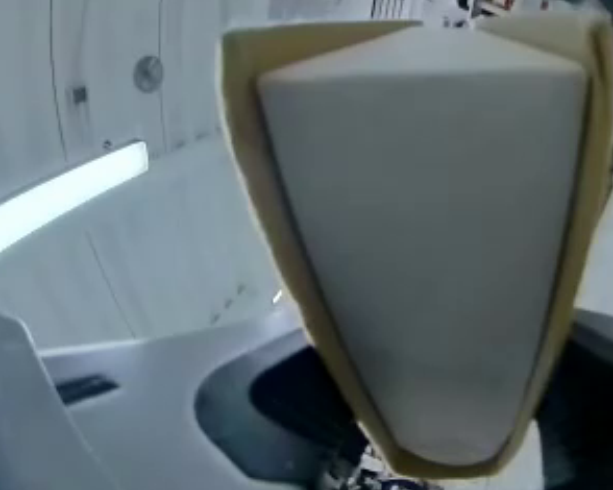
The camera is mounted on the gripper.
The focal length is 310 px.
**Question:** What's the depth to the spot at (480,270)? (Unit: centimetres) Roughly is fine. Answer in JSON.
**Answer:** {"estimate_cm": 6}

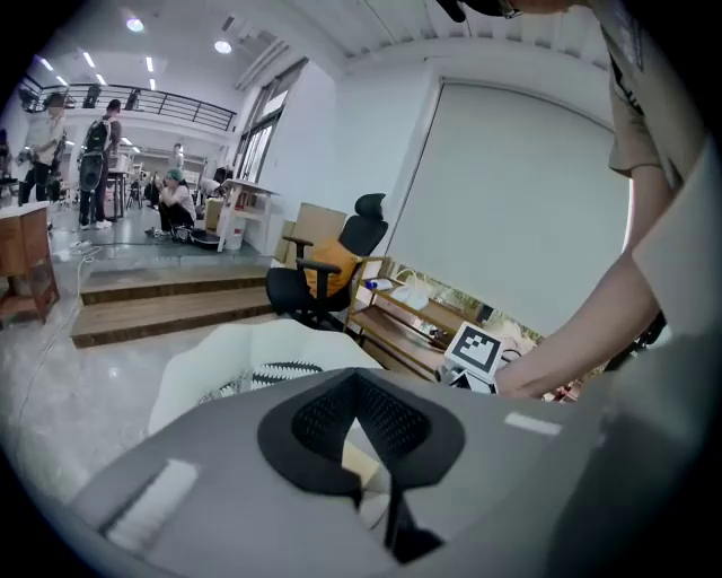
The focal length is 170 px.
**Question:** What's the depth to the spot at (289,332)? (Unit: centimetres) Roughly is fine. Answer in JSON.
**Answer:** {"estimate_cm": 69}

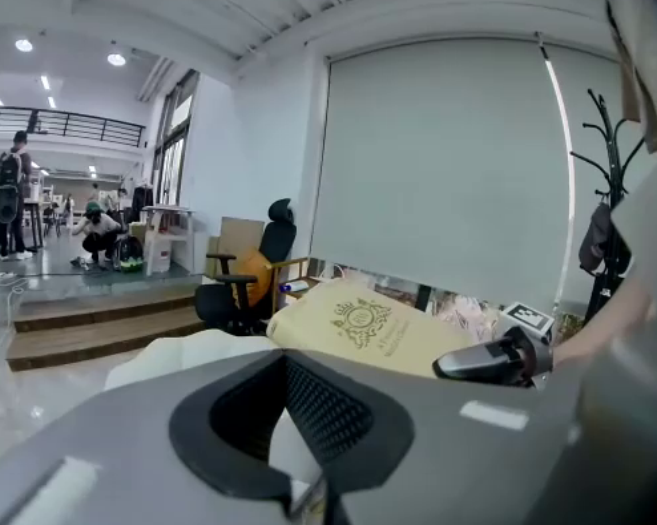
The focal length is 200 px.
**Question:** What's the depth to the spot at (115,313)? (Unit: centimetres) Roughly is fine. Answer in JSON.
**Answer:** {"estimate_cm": 103}

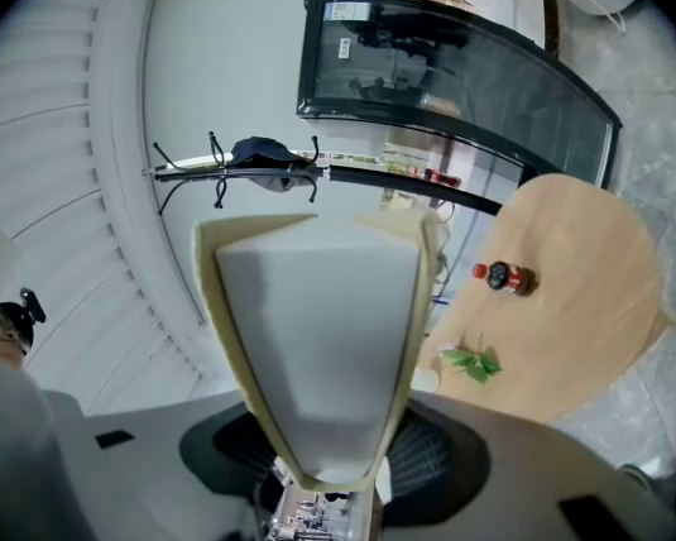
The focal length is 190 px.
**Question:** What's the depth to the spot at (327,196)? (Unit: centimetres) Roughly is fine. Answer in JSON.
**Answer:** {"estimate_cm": 112}

